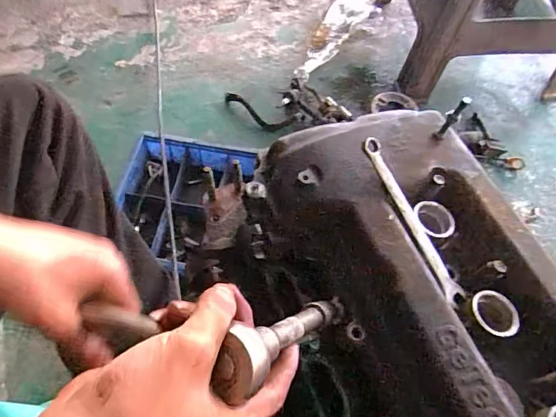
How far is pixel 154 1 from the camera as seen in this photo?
1464 millimetres

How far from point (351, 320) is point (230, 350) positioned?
17.0cm

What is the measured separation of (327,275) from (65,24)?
4.566 ft

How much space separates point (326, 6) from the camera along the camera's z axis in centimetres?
152.6

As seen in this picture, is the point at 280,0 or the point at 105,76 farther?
the point at 280,0

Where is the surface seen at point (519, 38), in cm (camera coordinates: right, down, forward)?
(60.8, -43.0, 116.7)

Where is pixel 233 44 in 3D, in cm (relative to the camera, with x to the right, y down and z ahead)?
(-14.0, -51.7, 140.2)

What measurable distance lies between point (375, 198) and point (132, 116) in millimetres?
1004

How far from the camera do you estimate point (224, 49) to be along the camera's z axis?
1388 mm

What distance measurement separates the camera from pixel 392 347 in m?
0.37

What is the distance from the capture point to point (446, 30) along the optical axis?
1.27 metres

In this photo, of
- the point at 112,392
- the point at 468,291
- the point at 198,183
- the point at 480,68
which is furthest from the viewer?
the point at 480,68

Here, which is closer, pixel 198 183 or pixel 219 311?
pixel 219 311

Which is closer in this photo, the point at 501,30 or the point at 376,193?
the point at 376,193

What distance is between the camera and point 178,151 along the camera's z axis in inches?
43.77

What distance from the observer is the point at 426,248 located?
0.40 m

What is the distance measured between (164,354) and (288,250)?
0.23m

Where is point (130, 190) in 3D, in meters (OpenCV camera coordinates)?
(-0.340, -0.042, 1.023)

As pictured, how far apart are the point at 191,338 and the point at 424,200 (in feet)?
0.89

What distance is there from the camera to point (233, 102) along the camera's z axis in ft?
4.16

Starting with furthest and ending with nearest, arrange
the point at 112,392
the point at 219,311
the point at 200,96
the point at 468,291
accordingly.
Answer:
the point at 200,96
the point at 468,291
the point at 219,311
the point at 112,392

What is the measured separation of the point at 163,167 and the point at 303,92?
0.47 metres

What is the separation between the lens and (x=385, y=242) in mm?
380
